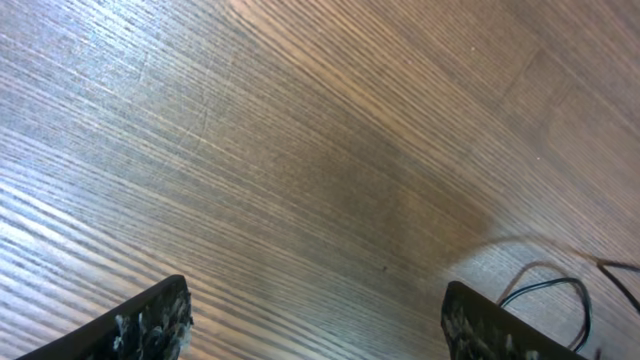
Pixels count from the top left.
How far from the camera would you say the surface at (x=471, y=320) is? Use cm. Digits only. 8.0
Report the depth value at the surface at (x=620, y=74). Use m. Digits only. 0.217
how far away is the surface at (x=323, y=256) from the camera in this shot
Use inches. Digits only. 7.5
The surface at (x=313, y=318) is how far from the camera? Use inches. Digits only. 7.8
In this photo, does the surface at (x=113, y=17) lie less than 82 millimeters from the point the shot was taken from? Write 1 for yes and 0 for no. 0
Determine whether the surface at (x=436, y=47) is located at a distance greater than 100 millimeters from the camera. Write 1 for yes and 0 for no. 1
